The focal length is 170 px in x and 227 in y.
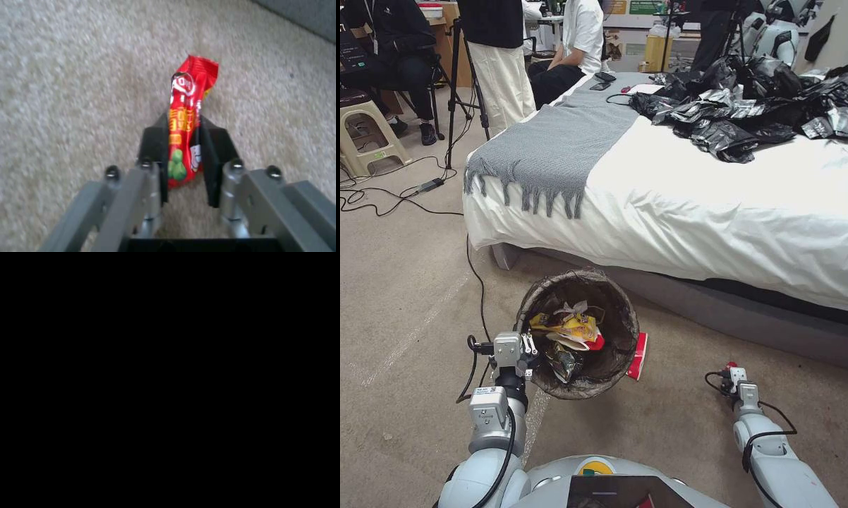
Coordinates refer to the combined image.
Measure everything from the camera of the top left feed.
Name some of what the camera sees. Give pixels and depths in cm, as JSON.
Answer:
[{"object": "red snack wrapper", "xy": [185, 119], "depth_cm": 11.7}]

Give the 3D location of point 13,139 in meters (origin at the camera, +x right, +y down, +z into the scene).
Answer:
(-0.097, 0.006, 0.106)

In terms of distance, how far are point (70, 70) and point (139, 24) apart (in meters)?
0.07

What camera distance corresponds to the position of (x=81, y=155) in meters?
0.12

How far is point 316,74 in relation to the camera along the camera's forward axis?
0.21 meters

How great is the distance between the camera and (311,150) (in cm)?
17.5

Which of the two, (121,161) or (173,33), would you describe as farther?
(173,33)

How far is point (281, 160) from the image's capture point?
0.16 metres

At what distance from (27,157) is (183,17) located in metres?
0.16

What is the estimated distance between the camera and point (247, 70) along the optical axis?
0.18 m

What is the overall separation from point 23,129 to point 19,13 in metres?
0.07

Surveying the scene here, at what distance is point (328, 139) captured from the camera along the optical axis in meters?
0.19

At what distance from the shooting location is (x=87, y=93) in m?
0.13

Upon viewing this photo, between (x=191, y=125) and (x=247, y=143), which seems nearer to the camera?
(x=191, y=125)

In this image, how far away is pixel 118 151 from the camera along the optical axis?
0.12 m

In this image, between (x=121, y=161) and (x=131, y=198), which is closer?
(x=131, y=198)

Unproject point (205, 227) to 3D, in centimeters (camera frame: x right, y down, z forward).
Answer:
(2.6, 5.5, 12.5)

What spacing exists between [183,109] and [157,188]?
0.156ft
